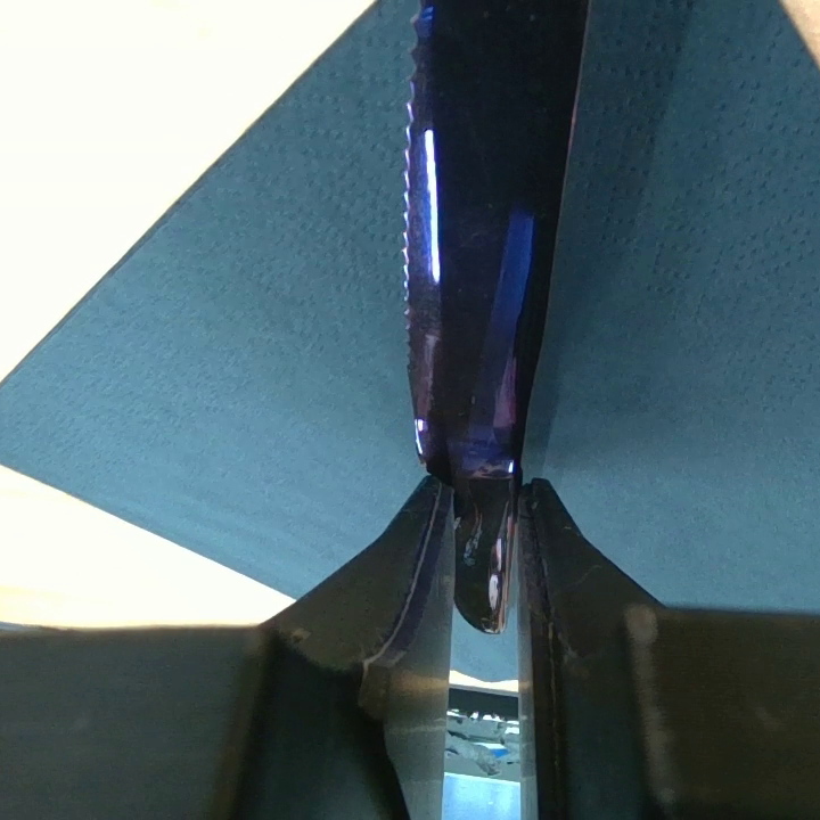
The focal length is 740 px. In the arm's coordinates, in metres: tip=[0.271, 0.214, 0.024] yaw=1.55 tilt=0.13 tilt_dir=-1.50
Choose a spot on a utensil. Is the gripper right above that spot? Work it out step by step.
Utensil: at (491, 257)
Where the gripper would land: (478, 491)
Gap right in the image ≈ 0.004 m
Gap up in the image ≈ 0.064 m
Image right, in the arm's axes = (cos(yaw), sin(yaw)) = (cos(1.55), sin(1.55)) = (0.021, 1.000)
Image up, in the arm's axes = (-sin(yaw), cos(yaw)) = (-1.000, 0.021)
Move = gap right · image right + gap up · image up = 0.004 · (0.021, 1.000) + 0.064 · (-1.000, 0.021) = (-0.064, 0.005) m
New position = tip + move = (0.271, 0.214) + (-0.064, 0.005) = (0.207, 0.219) m
Distance to move = √((-0.064)² + 0.005²) = 0.064 m
Lined up (within 0.02 m)? 0.064 ≥ 0.02, so no
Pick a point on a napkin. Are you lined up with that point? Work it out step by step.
Napkin: at (754, 394)
Where the gripper would land: (478, 491)
Gap right in the image ≈ 0.048 m
Gap up in the image ≈ 0.027 m
Image right, in the arm's axes = (cos(yaw), sin(yaw)) = (cos(1.55), sin(1.55)) = (0.021, 1.000)
Image up, in the arm's axes = (-sin(yaw), cos(yaw)) = (-1.000, 0.021)
Move = gap right · image right + gap up · image up = 0.048 · (0.021, 1.000) + 0.027 · (-1.000, 0.021) = (-0.026, 0.049) m
New position = tip + move = (0.271, 0.214) + (-0.026, 0.049) = (0.245, 0.263) m
Distance to move = √((-0.026)² + 0.049²) = 0.055 m
Lined up (within 0.02 m)? 0.055 ≥ 0.02, so no
